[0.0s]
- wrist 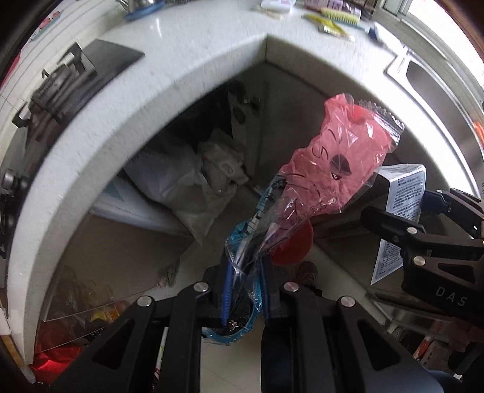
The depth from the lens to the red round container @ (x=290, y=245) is 30.7 inches.
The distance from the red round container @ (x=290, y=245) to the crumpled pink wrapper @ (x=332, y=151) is 29.0 inches.
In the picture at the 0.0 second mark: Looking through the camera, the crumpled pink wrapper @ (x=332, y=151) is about 3.6 inches away.
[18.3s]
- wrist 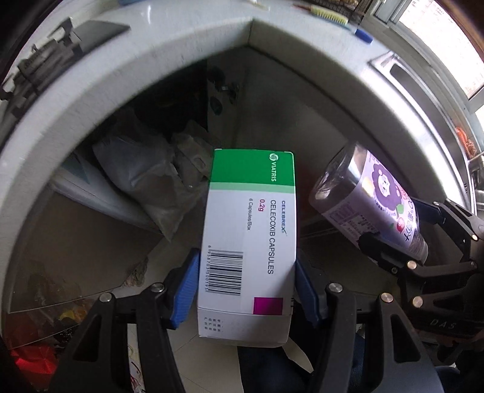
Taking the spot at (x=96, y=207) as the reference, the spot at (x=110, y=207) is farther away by 2.3 inches.
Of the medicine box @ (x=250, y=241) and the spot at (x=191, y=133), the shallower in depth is the medicine box @ (x=250, y=241).
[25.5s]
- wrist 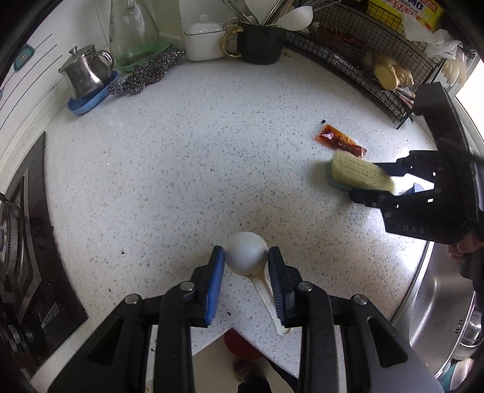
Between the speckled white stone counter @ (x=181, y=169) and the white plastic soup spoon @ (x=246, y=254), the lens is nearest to the white plastic soup spoon.
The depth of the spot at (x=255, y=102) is 8.9 inches.
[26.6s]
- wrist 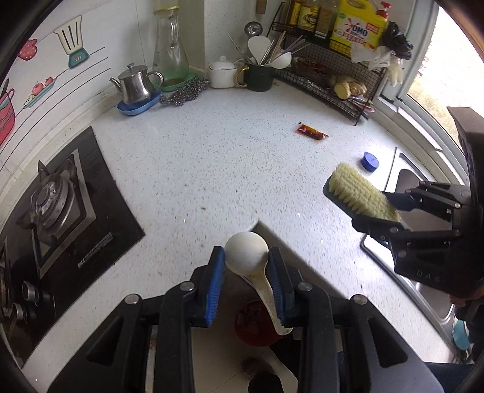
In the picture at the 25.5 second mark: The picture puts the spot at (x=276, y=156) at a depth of 7.8 inches.
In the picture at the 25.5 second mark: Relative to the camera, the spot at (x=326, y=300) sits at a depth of 2.4 inches.
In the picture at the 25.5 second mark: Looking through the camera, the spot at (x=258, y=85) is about 9.5 inches away.
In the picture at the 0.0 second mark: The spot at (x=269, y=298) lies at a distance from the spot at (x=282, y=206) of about 2.1 inches.
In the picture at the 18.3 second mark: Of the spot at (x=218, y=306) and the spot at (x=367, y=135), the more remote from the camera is the spot at (x=367, y=135).
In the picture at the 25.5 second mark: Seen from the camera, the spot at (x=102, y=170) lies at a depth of 7.1 inches.
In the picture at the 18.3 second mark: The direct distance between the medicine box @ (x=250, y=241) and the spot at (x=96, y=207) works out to 12.9 inches.
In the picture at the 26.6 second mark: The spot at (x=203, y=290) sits 2.8 inches from the camera.
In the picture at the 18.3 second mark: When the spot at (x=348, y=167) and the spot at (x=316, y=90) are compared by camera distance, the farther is the spot at (x=316, y=90).
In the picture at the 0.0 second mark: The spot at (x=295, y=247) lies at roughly 28.8 inches from the camera.
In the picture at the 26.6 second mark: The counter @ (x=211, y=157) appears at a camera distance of 12.5 inches.
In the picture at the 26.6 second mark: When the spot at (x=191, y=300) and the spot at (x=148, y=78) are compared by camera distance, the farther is the spot at (x=148, y=78).
